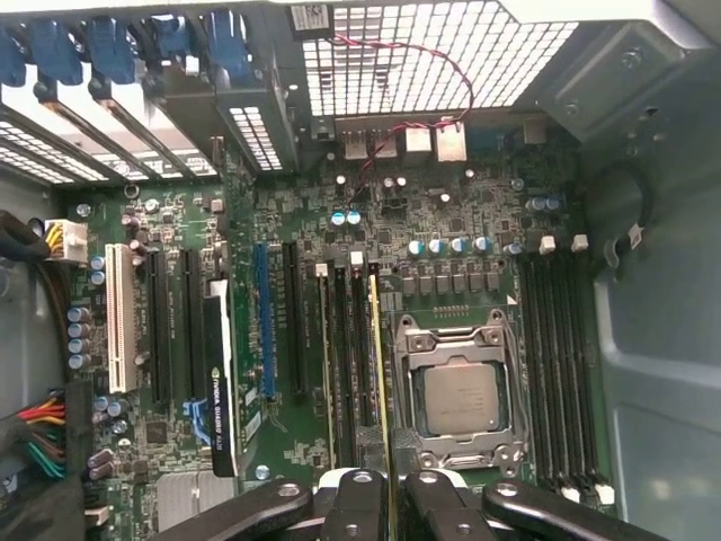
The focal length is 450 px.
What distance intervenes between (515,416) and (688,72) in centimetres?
19.5

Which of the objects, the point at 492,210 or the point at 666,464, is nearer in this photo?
the point at 666,464

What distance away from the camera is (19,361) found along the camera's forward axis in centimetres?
23.3

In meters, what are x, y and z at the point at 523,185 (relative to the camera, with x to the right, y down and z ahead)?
(0.104, -0.058, 0.282)

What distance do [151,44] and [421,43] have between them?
102 mm

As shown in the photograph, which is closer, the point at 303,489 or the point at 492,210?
the point at 303,489

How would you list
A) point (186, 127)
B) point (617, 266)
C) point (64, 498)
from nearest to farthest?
point (186, 127) < point (64, 498) < point (617, 266)

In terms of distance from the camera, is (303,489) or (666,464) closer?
(303,489)

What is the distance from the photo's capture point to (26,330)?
0.240 metres

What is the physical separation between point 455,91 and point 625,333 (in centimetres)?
16.8

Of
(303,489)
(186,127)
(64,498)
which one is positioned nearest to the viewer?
(303,489)

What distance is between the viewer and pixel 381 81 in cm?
20.8

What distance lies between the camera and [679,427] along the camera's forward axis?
217 millimetres

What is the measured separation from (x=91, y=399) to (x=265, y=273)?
0.125 metres

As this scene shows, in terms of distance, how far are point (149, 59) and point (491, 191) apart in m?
0.202

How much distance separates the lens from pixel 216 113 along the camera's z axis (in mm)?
186

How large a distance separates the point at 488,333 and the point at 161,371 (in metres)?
0.195

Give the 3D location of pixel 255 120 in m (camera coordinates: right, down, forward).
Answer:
(-0.046, -0.069, 0.196)

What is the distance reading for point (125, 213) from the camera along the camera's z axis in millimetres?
273

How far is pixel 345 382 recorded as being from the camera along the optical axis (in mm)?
267

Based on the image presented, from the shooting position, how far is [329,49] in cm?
17.3

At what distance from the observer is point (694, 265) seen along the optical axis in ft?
0.666

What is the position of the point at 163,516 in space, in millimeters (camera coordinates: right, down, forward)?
(-110, 136, 250)
